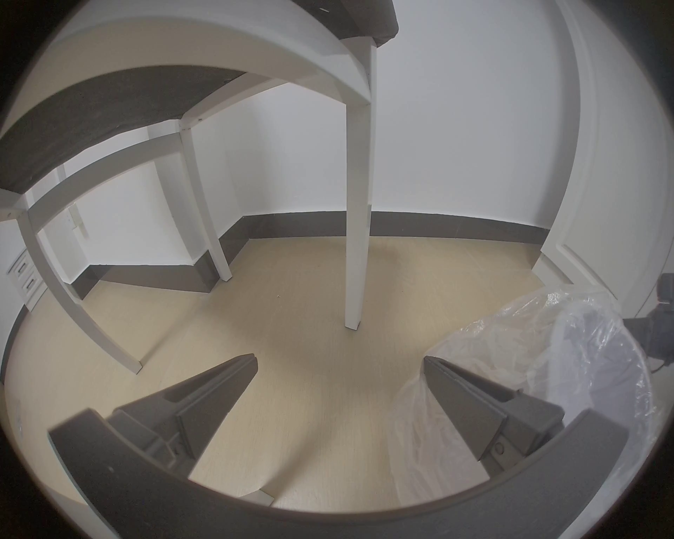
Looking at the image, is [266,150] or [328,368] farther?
[266,150]

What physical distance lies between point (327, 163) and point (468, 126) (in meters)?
0.461

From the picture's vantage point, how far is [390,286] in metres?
0.442

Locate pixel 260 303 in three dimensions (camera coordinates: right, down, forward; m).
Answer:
(-0.182, 0.078, 0.403)

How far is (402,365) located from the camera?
0.937 ft

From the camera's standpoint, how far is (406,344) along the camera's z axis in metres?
0.318

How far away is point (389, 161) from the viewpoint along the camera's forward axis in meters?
0.486

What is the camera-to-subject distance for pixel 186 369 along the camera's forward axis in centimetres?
26.0

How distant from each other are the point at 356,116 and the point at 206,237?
0.417 m

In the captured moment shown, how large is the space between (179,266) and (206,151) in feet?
1.047

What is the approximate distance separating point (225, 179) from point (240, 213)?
13.5cm

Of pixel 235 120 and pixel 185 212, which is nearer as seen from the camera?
pixel 185 212

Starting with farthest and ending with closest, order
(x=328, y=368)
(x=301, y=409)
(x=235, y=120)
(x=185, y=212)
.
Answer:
(x=235, y=120) > (x=185, y=212) > (x=328, y=368) > (x=301, y=409)

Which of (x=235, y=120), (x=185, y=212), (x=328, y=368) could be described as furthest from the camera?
(x=235, y=120)

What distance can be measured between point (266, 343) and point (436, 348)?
325mm

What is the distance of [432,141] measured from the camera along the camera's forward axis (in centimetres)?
43.2

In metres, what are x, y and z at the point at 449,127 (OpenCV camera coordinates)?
(0.335, -0.428, 0.397)

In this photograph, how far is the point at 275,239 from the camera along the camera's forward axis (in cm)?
64.4

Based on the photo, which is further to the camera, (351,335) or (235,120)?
(235,120)

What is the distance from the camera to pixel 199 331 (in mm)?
332

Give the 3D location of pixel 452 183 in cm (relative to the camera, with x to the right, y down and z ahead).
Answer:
(38.3, -29.2, 50.7)

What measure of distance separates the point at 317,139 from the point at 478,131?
50.7 centimetres

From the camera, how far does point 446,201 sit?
55.1 centimetres
